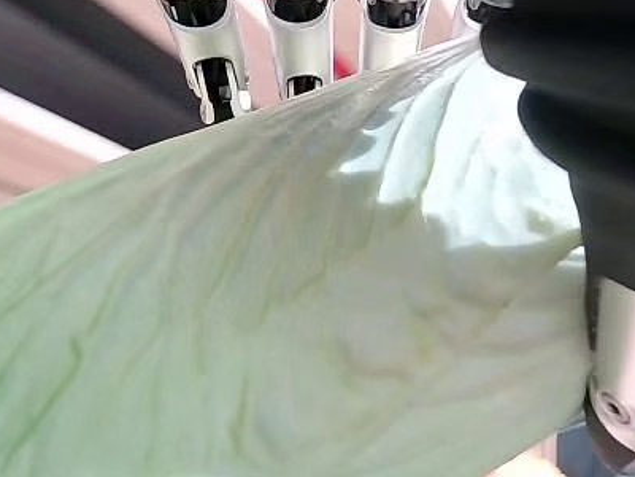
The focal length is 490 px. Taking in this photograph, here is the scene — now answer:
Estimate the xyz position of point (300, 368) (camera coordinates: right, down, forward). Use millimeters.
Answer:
(-3, 25, 97)

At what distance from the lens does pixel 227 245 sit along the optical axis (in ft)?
0.341

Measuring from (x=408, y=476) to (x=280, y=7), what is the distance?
4.12 inches

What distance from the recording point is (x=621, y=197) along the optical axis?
63mm

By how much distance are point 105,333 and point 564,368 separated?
87 mm

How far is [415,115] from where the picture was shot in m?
0.117

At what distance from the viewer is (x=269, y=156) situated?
109 mm

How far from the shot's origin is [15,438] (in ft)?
0.297

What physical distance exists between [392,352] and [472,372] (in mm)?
16

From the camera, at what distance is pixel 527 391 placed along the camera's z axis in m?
0.094

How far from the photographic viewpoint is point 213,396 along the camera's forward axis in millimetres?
94

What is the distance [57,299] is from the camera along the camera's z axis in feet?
0.320

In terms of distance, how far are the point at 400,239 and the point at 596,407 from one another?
49 millimetres

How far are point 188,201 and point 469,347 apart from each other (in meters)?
0.064

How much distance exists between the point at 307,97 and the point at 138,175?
0.041 metres

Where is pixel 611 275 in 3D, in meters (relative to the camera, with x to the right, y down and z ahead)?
(0.045, 0.006, 0.074)

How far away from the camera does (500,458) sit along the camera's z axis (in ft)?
0.319

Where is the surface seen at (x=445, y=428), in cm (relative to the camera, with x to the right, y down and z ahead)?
(2.4, 3.6, 9.5)

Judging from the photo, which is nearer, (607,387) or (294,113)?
(607,387)
